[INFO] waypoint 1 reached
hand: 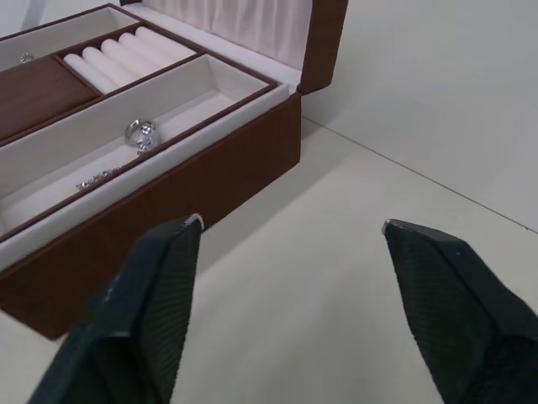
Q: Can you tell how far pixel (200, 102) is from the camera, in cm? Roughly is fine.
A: around 23 centimeters
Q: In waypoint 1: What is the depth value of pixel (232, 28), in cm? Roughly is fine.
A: around 23 centimeters
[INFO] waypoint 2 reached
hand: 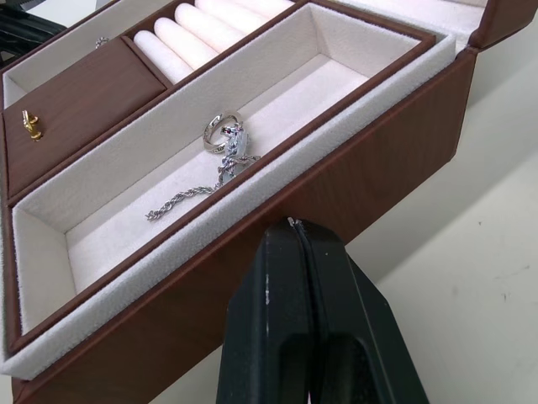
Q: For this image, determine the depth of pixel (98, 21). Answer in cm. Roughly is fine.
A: around 23 centimeters
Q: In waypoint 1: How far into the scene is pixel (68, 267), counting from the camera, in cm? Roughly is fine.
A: around 14 centimeters
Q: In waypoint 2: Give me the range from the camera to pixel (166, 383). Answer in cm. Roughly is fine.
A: around 12 centimeters
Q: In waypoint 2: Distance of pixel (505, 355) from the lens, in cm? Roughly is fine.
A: around 9 centimeters
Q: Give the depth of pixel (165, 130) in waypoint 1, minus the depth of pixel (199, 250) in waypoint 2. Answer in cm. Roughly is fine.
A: 12 centimeters
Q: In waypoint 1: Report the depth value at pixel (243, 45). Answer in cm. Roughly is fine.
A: around 23 centimeters
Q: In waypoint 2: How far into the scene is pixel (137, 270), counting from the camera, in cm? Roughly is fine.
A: around 8 centimeters
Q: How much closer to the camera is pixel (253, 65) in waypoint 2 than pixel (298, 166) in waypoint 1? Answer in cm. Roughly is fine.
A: 8 centimeters
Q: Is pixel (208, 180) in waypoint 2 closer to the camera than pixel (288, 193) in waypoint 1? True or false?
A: true
